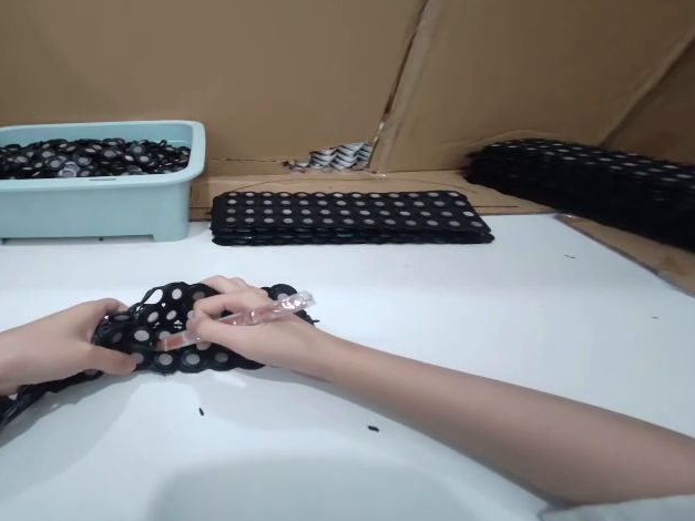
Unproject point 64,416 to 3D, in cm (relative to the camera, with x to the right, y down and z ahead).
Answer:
(-18.4, 14.6, 19.5)

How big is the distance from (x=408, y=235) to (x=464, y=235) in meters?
0.06

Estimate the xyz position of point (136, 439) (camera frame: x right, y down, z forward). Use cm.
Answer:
(-12.8, 15.6, 20.2)

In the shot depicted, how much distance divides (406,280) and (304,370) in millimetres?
199

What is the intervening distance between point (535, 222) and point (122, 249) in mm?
506

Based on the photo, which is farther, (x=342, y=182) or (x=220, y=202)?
(x=342, y=182)

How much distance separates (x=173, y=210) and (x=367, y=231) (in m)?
0.22

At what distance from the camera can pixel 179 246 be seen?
0.38 m

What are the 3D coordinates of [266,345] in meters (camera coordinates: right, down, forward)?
(-0.049, 0.073, 0.229)

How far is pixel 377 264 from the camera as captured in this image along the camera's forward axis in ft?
1.39

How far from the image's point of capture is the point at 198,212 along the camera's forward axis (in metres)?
0.46

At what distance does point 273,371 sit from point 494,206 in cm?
43.1

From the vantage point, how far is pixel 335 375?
242mm

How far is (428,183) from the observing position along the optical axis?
623 millimetres

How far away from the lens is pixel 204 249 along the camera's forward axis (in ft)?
1.27

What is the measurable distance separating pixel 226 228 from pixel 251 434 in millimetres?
270

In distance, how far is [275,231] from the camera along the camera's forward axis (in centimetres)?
41.5

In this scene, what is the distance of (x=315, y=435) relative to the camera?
0.24m

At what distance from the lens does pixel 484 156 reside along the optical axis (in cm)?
62.8
